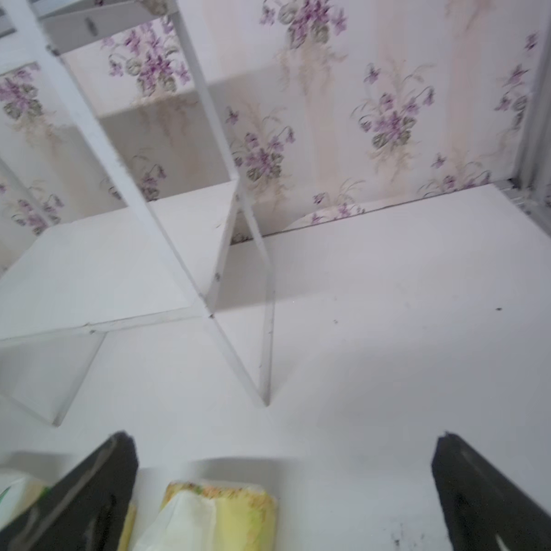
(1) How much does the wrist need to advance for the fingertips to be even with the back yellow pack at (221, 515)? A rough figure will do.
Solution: 8 cm
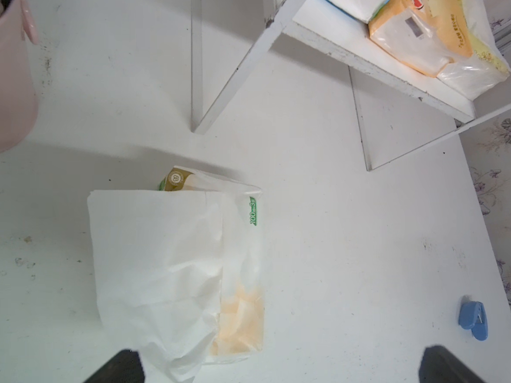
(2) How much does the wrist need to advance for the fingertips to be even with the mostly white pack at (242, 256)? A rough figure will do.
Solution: 14 cm
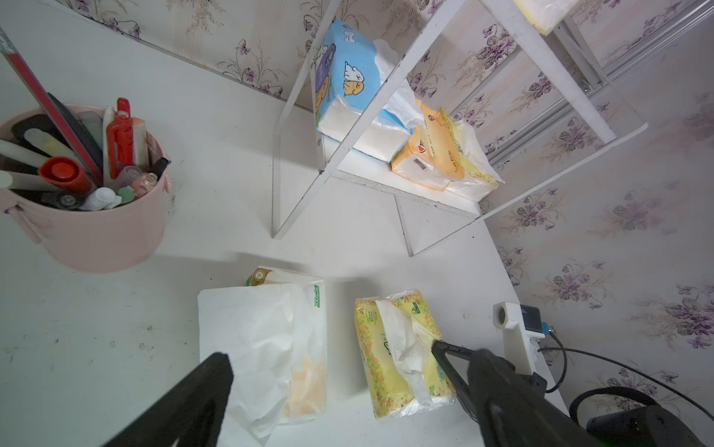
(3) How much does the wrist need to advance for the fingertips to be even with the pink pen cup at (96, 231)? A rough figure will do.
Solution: 10 cm
